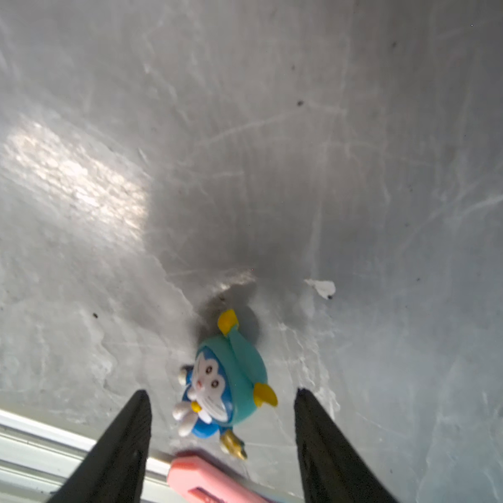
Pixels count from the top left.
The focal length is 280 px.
Input: In image terms, which way, right or left, should the gripper shift to go from the small white scrap seen at <325, 287> over to the teal-hatted figurine seen at <227, 390>?
[A] right
[B] left
Output: B
Input: If a robot misplaced the small white scrap seen at <325, 287> onto the teal-hatted figurine seen at <227, 390>'s location, which direction in the image fixes it, left or right?
[A] right
[B] left
Output: A
Input: Were the photo printed and hung upside down on a wall, which of the teal-hatted figurine seen at <227, 390> or the small white scrap seen at <325, 287> would be seen nearer the ceiling?
[A] the small white scrap
[B] the teal-hatted figurine
Output: B
